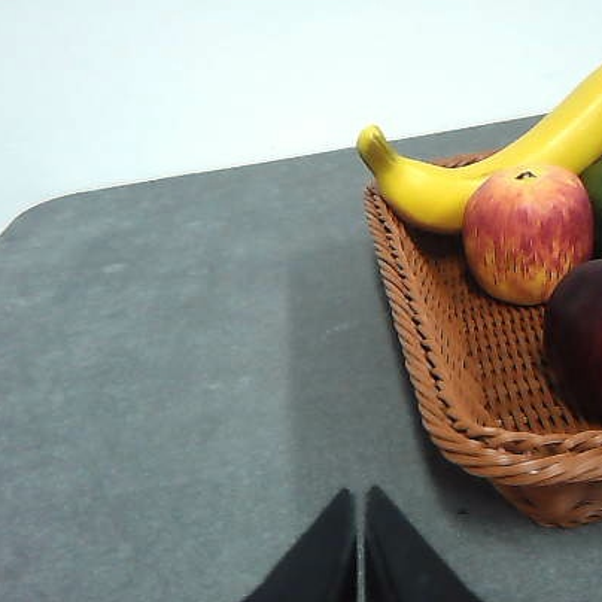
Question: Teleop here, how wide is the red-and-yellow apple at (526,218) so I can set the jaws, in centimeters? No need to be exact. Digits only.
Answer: 7

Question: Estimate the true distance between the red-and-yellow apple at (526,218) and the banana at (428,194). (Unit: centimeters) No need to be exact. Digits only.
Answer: 7

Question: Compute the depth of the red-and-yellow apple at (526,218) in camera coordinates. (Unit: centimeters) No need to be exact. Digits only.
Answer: 34

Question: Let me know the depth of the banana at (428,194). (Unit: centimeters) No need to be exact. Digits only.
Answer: 39

